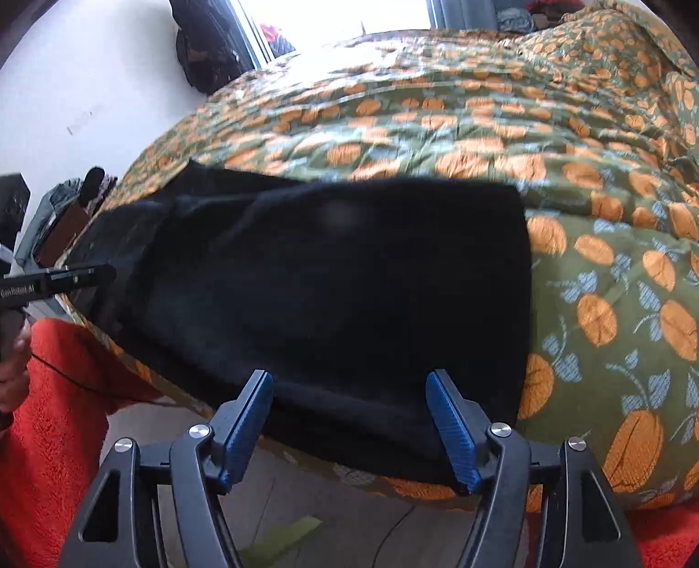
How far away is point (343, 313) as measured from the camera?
0.148 metres

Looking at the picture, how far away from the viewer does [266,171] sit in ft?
0.983

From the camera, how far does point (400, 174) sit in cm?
22.4

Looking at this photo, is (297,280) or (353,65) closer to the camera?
(297,280)

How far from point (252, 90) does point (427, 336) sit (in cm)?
99.6

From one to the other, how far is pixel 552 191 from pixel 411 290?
0.153 metres

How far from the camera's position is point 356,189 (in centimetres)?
17.5

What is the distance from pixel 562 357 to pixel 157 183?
2.107 feet

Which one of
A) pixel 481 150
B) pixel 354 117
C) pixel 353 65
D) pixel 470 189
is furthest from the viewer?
pixel 353 65

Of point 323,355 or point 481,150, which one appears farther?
point 481,150

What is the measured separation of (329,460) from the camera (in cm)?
11.6

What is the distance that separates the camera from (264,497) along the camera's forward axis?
0.419m

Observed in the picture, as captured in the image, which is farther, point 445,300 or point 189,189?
point 189,189

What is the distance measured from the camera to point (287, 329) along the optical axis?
0.498 feet

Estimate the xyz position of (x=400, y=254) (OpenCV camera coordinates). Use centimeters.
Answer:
(2.8, -1.7, 15.4)

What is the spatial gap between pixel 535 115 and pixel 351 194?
327 mm

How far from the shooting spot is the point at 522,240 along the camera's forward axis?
5.46 inches

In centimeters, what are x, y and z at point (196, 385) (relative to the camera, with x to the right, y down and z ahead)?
(-10.0, 6.5, 15.5)

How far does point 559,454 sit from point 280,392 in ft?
0.411

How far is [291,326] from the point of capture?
0.152m

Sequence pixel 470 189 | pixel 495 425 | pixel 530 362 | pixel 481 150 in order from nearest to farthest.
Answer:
1. pixel 495 425
2. pixel 530 362
3. pixel 470 189
4. pixel 481 150

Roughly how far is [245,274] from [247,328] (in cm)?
4.0

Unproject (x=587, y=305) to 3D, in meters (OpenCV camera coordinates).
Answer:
(0.134, 0.010, 0.115)
